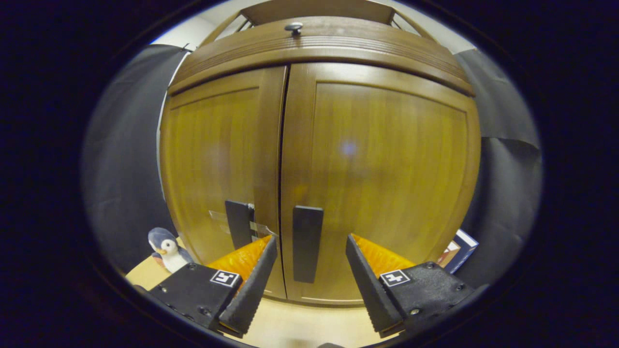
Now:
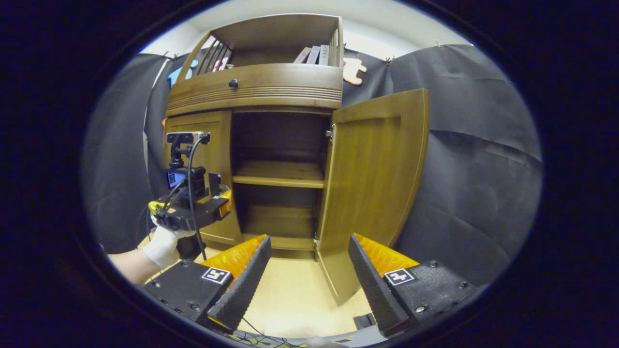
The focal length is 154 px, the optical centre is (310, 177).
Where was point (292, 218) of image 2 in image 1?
hidden
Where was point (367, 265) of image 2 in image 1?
on the gripper
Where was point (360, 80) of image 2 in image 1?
hidden
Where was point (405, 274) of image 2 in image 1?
on the gripper
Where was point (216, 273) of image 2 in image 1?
on the gripper
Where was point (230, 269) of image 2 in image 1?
on the gripper
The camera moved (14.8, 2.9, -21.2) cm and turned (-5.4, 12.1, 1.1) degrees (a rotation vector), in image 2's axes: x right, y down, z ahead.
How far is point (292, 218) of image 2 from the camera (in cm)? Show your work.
Same point in image 1: hidden, so can't triangulate
Depth by eye ~ 68.0 cm
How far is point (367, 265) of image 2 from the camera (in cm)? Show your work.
Same point in image 1: it moves with the camera, so can't triangulate
Depth by eye ~ 8.8 cm
